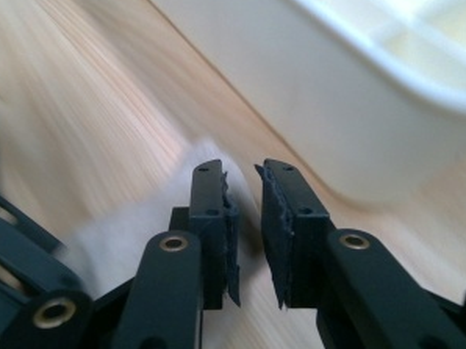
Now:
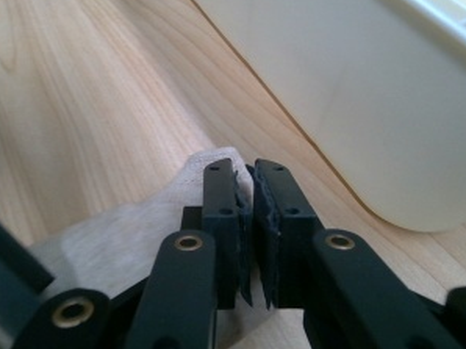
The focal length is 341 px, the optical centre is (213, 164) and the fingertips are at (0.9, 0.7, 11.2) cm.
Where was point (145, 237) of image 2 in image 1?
[143, 233]
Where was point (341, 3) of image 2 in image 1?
[290, 27]
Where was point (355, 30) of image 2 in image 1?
[304, 48]
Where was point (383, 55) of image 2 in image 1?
[327, 68]
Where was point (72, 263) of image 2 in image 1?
[90, 253]
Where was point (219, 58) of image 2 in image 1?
[194, 70]
